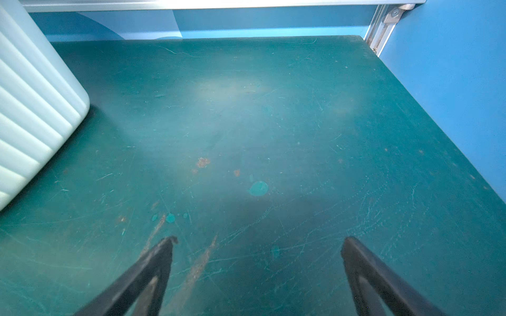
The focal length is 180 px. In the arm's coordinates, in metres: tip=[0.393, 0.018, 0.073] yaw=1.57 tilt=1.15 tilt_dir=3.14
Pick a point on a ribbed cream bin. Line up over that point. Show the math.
Ribbed cream bin: pixel (44, 100)
Spot straight below the gripper: (251, 264)
Offset right in the image ≈ -0.214 m
Offset up in the image ≈ 0.130 m
Image right, in the arm's axes = (cos(yaw), sin(yaw)) = (cos(1.57), sin(1.57)) = (0.001, 1.000)
Image up, in the arm's axes = (-sin(yaw), cos(yaw)) = (-1.000, 0.001)
Move = offset right × image right + offset up × image up = -0.214 × (0.001, 1.000) + 0.130 × (-1.000, 0.001) = (-0.130, -0.214) m
Goal = tip + move = (0.393, 0.018) + (-0.130, -0.214) = (0.263, -0.196) m
Distance to move = √((-0.130)² + (-0.214)²) = 0.250 m
Lined up to begin with (within 0.02 m)? 0.250 ≥ 0.02, so no
